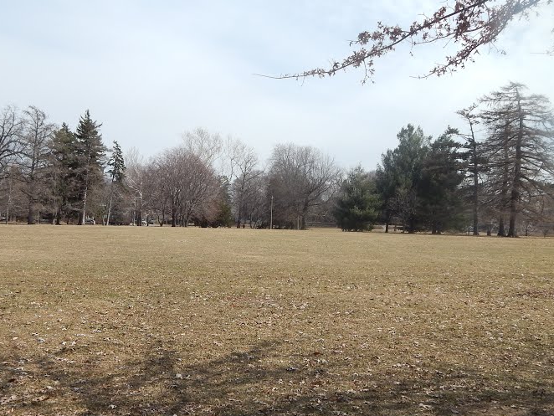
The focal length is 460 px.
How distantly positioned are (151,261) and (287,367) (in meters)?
11.3

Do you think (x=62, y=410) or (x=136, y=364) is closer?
(x=62, y=410)

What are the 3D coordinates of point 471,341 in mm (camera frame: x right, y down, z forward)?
(3478, 2404, 8402)

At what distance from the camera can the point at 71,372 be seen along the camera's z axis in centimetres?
601

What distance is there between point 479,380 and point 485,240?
3225 centimetres

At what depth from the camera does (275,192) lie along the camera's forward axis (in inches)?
2646

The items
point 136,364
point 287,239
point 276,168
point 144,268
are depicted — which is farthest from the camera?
point 276,168

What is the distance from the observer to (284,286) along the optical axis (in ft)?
42.1

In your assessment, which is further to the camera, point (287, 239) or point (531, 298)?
point (287, 239)

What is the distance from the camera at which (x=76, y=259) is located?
658 inches

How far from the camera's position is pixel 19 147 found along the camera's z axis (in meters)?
47.4

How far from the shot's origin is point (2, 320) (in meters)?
8.14

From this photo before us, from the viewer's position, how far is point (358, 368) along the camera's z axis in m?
6.69

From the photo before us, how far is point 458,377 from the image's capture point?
6.52 meters

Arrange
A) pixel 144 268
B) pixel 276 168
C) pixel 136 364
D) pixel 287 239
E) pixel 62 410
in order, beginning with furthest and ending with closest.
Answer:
pixel 276 168 → pixel 287 239 → pixel 144 268 → pixel 136 364 → pixel 62 410

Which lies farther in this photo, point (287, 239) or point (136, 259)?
point (287, 239)

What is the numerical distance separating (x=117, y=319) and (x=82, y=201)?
158 feet

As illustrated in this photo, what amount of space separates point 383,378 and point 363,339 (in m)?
1.88

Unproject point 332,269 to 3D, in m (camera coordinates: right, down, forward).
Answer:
(1.96, 2.20, 16.50)

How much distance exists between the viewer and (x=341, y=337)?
27.1 ft

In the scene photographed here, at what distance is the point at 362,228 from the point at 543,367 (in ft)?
161

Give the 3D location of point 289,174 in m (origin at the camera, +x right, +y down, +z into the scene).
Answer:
(1.69, -4.92, 69.33)

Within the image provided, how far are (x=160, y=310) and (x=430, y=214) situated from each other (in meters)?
45.4
